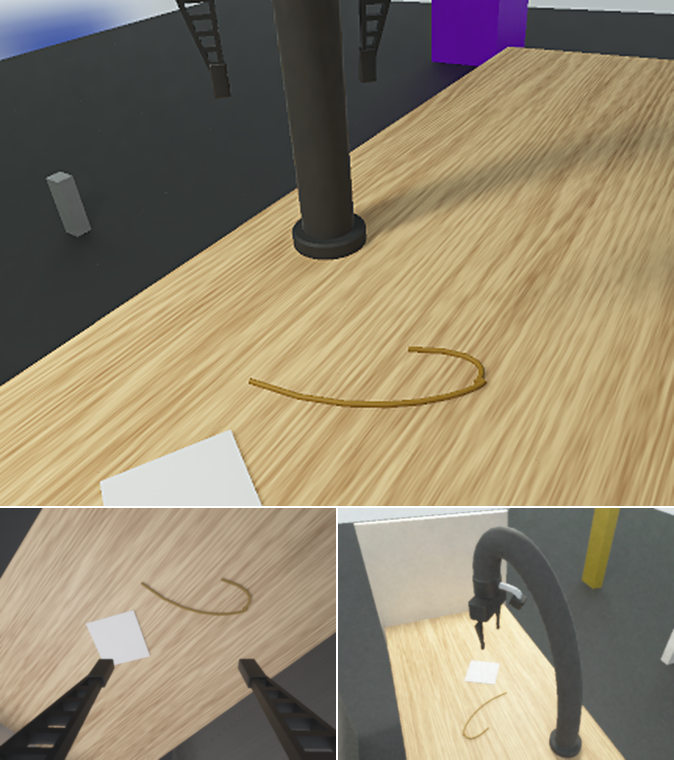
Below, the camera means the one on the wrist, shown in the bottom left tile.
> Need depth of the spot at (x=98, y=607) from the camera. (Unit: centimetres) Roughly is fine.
Close to 40 centimetres.
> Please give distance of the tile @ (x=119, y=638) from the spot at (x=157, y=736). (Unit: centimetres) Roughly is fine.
Around 28 centimetres.
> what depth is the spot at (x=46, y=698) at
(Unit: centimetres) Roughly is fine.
Approximately 49 centimetres.
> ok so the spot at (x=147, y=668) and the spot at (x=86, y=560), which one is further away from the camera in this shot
The spot at (x=147, y=668) is the farther one.
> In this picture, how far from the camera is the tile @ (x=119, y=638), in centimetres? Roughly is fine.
I'd estimate 42 centimetres.
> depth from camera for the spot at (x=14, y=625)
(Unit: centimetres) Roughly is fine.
It's roughly 43 centimetres from the lens.
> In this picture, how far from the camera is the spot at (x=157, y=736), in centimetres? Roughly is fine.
51 centimetres or so.
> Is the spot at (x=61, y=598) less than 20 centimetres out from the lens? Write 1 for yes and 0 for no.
0
